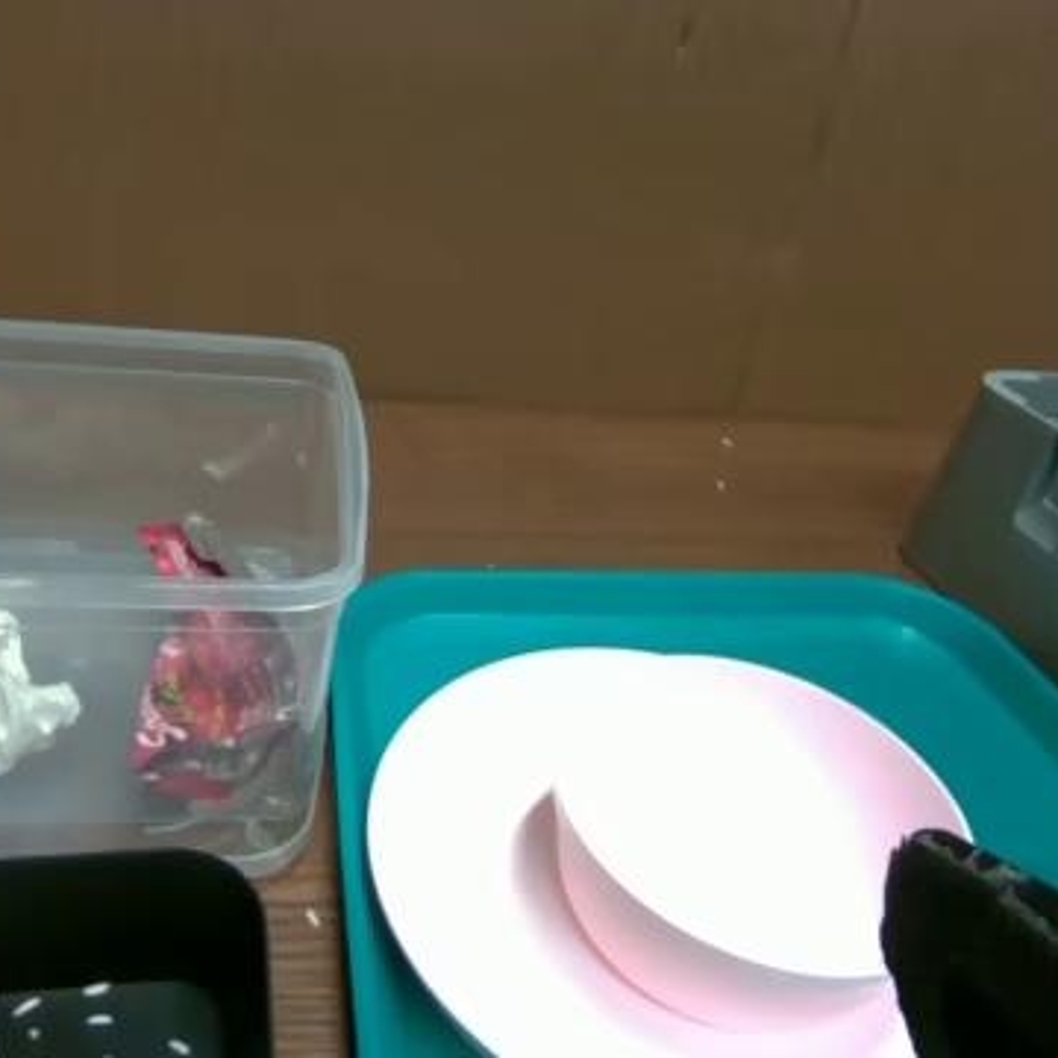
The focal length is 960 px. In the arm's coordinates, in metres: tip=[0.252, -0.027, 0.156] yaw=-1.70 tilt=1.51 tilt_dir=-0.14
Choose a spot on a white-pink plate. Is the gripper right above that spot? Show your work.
White-pink plate: pixel (539, 1000)
Where the gripper would land: below the picture
Offset right in the picture ≈ 0.049 m
Offset up in the picture ≈ 0.092 m
Picture right, in the arm's axes = (cos(yaw), sin(yaw)) = (cos(-1.70), sin(-1.70)) = (-0.129, -0.992)
Picture up, in the arm's axes = (-sin(yaw), cos(yaw)) = (0.992, -0.129)
Move = offset right * picture right + offset up * picture up = 0.049 * (-0.129, -0.992) + 0.092 * (0.992, -0.129) = (0.085, -0.060) m
New position = tip + move = (0.252, -0.027) + (0.085, -0.060) = (0.337, -0.087) m
Length of the move = sqrt(0.085^2 + (-0.060)^2) = 0.104 m
Lined up (within 0.02 m)? 0.104 >= 0.02, so no
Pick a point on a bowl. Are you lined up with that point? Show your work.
Bowl: pixel (742, 794)
Where the gripper would land: below the picture
Offset right in the picture ≈ 0.122 m
Offset up in the picture ≈ 0.167 m
Picture right, in the arm's axes = (cos(yaw), sin(yaw)) = (cos(-1.70), sin(-1.70)) = (-0.129, -0.992)
Picture up, in the arm's axes = (-sin(yaw), cos(yaw)) = (0.992, -0.129)
Move = offset right * picture right + offset up * picture up = 0.122 * (-0.129, -0.992) + 0.167 * (0.992, -0.129) = (0.150, -0.143) m
New position = tip + move = (0.252, -0.027) + (0.150, -0.143) = (0.402, -0.170) m
Length of the move = sqrt(0.150^2 + (-0.143)^2) = 0.207 m
Lined up (within 0.02 m)? 0.207 >= 0.02, so no
